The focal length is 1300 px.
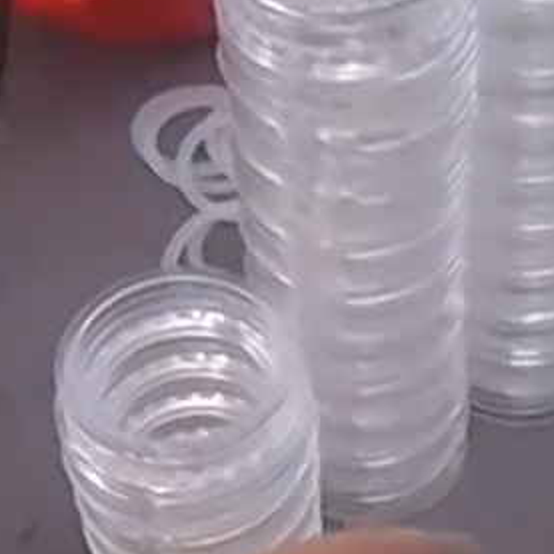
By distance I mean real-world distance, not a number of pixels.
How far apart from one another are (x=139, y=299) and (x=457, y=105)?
9.9 centimetres

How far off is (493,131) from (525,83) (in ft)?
0.058

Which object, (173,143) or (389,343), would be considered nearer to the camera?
(389,343)

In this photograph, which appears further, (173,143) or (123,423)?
(173,143)

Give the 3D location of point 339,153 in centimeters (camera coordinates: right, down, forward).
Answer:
(1.6, -3.2, 34.1)

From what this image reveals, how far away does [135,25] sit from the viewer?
1.790 ft

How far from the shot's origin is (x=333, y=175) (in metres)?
0.350

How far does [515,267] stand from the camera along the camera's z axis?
16.71 inches

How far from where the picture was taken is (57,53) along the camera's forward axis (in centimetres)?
52.6

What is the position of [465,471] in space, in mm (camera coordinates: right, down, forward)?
(66, 69, 454)

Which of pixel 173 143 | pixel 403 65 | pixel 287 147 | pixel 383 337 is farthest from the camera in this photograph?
pixel 173 143

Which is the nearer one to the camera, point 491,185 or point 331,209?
point 331,209

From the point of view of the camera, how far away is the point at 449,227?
36.9 centimetres

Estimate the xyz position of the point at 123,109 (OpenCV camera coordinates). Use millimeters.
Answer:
(-67, -73, 584)

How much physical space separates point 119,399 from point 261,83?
0.097m

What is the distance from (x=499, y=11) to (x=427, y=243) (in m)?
0.071

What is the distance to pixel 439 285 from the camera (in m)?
0.382

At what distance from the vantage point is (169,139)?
0.576 m

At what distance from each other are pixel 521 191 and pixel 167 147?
0.210 m

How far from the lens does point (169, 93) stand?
596mm

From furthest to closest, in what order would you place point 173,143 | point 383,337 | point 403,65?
point 173,143 → point 383,337 → point 403,65

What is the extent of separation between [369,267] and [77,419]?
90 mm

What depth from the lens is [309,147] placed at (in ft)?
1.130
